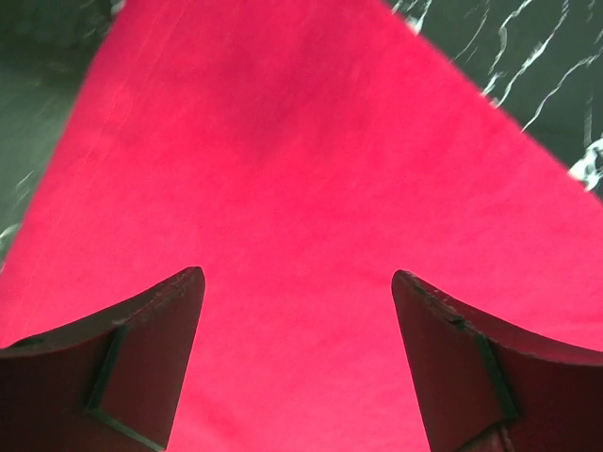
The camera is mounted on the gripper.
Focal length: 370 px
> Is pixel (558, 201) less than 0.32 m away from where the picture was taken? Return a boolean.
true
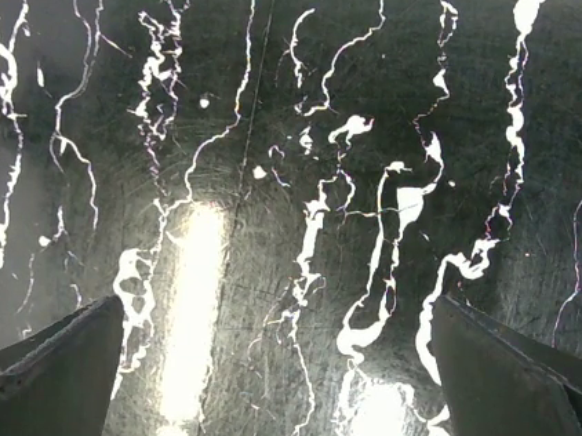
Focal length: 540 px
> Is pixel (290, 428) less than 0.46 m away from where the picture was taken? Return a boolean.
true
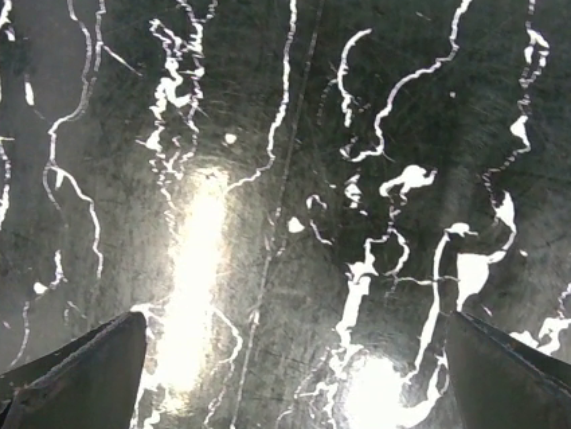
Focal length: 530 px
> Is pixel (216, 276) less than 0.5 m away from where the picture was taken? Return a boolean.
true
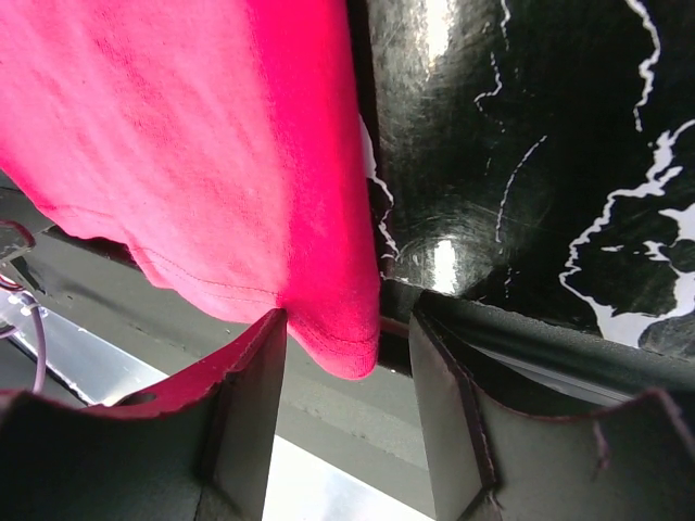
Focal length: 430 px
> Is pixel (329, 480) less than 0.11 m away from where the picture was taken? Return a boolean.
false
